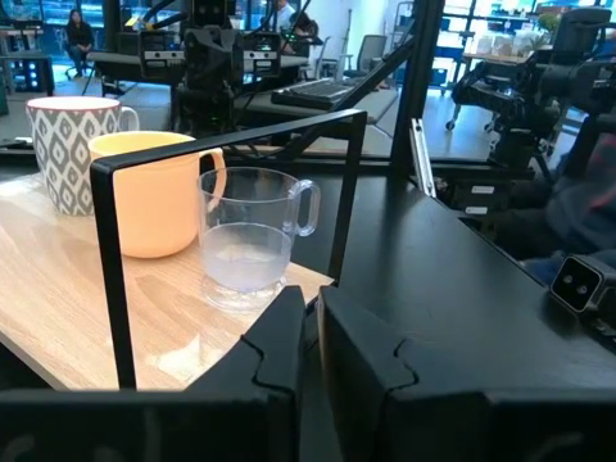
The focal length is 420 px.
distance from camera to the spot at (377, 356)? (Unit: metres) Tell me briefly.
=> Roughly 0.069 m.
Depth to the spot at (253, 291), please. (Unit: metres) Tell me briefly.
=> About 0.302 m from the camera.
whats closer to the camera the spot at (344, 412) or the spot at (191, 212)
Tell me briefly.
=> The spot at (344, 412), I think.
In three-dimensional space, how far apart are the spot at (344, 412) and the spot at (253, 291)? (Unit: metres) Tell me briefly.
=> Approximately 0.225 m.
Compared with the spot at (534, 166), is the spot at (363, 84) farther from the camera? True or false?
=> False
